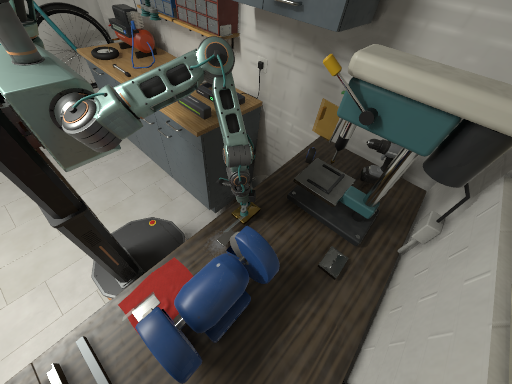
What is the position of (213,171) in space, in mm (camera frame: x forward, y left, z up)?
(1551, 308, 148)

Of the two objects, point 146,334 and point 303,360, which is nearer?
point 146,334

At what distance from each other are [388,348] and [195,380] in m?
0.478

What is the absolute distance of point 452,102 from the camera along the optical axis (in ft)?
1.501

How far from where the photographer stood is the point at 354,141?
1.239 meters

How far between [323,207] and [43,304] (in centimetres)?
182.8

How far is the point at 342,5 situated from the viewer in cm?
69.3

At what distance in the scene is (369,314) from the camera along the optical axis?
67.8cm

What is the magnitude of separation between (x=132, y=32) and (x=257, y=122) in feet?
3.772

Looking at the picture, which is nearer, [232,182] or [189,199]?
[232,182]

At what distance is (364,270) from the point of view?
2.532 ft

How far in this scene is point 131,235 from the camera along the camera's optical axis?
4.783 ft

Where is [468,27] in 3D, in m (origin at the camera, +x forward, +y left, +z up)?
(0.748, -0.741, 0.574)

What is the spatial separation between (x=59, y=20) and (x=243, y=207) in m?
2.968

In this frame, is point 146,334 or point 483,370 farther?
point 146,334

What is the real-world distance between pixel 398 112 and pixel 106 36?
9.279ft

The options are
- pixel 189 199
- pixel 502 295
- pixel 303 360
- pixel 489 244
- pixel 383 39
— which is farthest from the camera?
pixel 189 199

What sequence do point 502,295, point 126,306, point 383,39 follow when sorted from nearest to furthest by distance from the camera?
point 502,295
point 126,306
point 383,39

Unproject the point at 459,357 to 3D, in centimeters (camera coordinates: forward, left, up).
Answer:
(32.6, -30.9, -25.1)

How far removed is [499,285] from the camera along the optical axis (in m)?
0.354

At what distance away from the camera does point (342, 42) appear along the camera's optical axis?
1.019m

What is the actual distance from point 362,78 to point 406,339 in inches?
24.42

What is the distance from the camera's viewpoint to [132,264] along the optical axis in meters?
1.215
